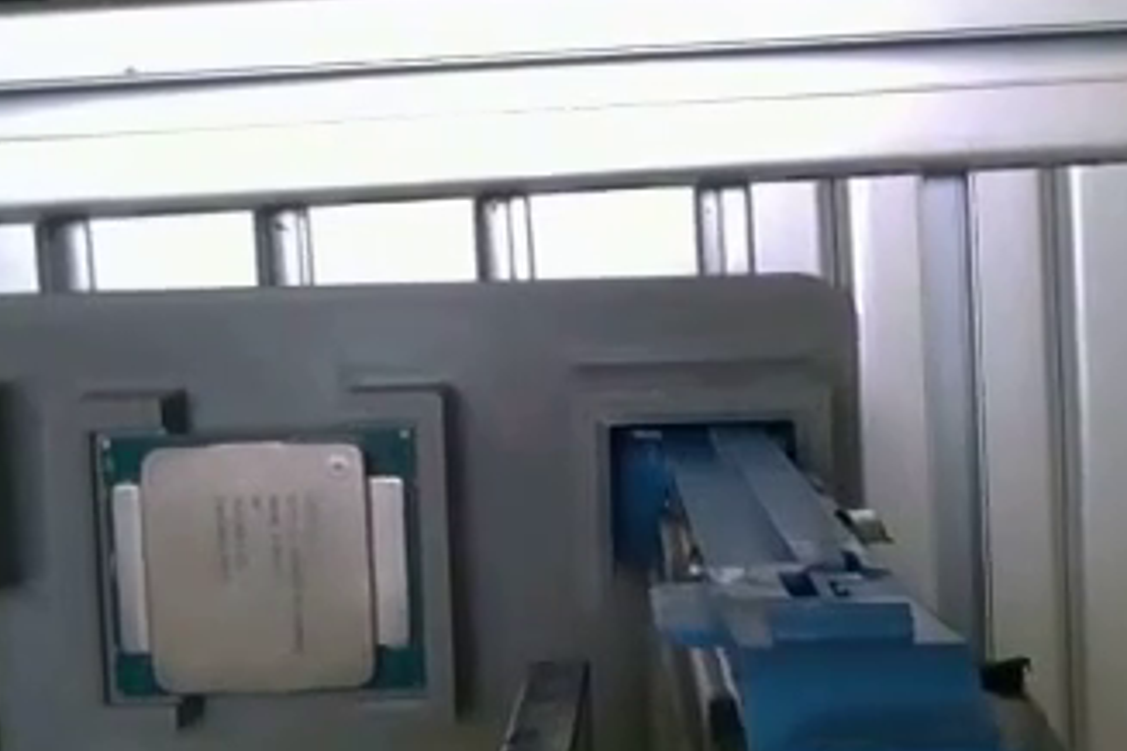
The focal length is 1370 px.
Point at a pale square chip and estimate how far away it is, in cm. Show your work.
Position in the image: (253, 525)
Endpoints: (253, 442), (263, 690)
Apparent size = √((263 − 253)² + (690 − 442)²) = 248 px
Real size ≈ 4.2 cm
Depth = focal length × real size / apparent size = 1370 × 4.2 / 248 = 23.2 cm
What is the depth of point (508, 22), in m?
0.242
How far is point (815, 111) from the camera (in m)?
0.242
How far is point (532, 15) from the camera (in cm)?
24.2
